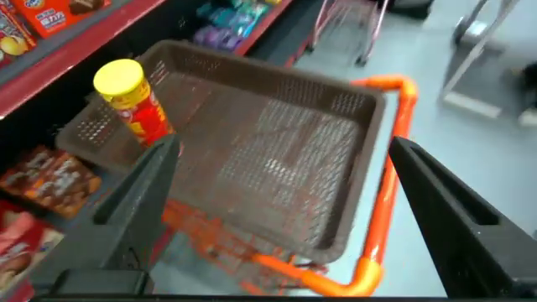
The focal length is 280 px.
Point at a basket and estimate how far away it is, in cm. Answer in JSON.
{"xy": [277, 125], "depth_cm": 59.4}
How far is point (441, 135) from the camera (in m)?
1.45
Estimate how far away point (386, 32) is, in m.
1.94
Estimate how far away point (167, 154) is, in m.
0.11
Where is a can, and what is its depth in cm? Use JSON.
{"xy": [122, 85], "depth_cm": 39.3}
